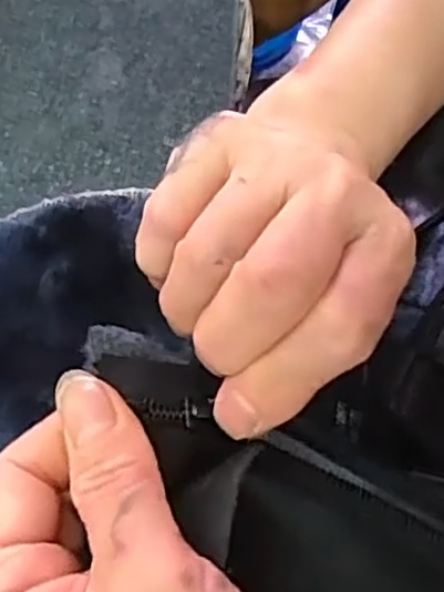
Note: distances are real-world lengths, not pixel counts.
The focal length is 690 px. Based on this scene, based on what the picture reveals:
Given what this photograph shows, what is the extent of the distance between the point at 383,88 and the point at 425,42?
33mm

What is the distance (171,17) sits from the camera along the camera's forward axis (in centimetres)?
33.3

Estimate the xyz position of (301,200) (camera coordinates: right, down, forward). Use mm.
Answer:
(20, -25, 178)

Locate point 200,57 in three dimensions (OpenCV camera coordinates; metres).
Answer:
(-0.010, -0.119, 0.326)

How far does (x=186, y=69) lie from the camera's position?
0.324 m

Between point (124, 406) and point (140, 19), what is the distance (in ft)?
0.734

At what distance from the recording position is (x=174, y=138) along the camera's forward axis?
1.034 feet

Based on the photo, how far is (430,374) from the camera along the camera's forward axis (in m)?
0.256

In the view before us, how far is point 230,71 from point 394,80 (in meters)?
0.095

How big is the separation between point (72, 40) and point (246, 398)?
22.5cm

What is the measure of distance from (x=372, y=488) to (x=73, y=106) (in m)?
0.207

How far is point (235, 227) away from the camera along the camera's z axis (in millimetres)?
175

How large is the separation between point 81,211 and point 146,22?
0.435 ft

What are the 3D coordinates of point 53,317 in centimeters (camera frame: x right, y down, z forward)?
(-6.4, 0.7, 26.5)

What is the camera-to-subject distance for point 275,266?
162 mm

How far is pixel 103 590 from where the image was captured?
155mm

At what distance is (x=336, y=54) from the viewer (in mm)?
262

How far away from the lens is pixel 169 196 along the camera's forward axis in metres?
0.188
